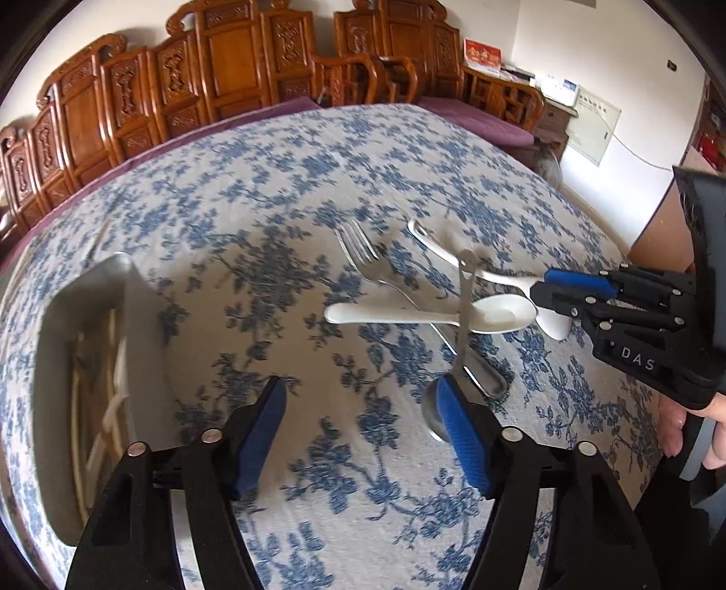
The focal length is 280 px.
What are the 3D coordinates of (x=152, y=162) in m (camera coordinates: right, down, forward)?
(-0.420, -0.293, 0.382)

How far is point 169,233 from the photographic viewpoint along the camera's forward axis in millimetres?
250

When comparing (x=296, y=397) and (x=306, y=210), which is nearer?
(x=296, y=397)

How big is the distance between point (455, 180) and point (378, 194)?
0.116 metres

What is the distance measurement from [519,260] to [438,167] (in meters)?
0.188

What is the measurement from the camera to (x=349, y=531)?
0.386 feet

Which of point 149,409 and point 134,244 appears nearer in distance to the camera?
point 149,409

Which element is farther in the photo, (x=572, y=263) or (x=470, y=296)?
(x=572, y=263)

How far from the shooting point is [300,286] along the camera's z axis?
212 mm

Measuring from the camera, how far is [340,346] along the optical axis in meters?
0.184

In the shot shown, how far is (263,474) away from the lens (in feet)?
0.439

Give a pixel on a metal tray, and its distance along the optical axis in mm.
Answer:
(136,327), 136 mm

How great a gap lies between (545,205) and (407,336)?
0.313 meters

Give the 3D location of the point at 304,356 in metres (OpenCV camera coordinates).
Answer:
(-0.038, 0.031, 0.179)

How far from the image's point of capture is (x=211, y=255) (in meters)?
0.229

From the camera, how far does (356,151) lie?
358mm

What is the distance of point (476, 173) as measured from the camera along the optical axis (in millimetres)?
346

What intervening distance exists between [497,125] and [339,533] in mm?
1226
